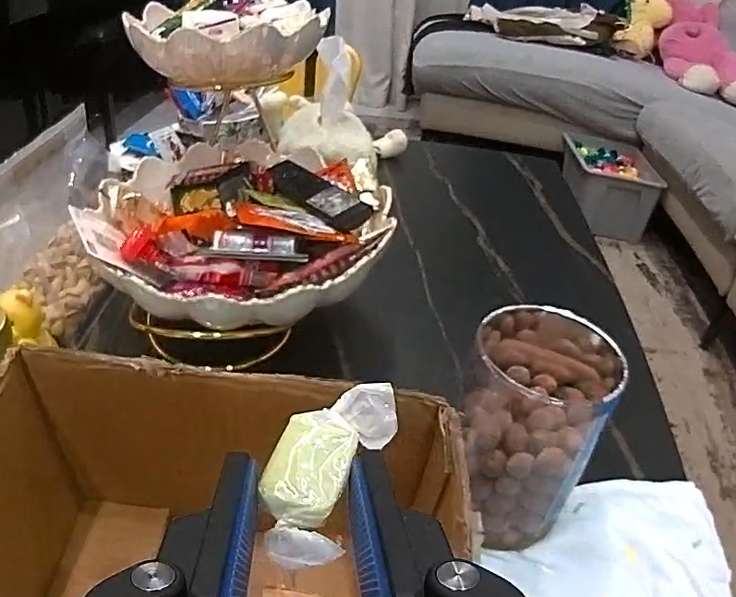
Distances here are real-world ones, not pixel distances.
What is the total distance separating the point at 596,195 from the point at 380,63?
49.80 inches

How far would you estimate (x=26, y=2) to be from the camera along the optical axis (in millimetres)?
1242

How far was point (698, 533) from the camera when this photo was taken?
369 mm

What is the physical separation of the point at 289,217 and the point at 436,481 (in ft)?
0.88

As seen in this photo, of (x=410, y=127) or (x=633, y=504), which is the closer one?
(x=633, y=504)

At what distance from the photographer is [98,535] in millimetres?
326

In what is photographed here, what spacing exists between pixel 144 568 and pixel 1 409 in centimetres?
23.3

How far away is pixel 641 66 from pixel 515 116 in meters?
0.67

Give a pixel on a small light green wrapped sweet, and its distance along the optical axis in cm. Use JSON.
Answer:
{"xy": [307, 464], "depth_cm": 11.9}

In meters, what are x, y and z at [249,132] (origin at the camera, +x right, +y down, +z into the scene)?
(-0.176, -0.254, 0.829)

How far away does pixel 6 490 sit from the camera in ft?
0.82

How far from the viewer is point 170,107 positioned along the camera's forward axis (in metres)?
2.34

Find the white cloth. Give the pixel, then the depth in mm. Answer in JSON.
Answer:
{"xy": [644, 566], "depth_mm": 348}

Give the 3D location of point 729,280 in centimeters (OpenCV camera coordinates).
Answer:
(84.3, -4.8, 113.1)

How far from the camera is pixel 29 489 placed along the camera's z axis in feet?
0.90

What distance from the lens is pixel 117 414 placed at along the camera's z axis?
289 mm

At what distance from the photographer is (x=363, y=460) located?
0.381ft

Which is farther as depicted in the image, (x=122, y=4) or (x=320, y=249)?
(x=122, y=4)

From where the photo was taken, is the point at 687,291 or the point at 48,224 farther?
the point at 687,291
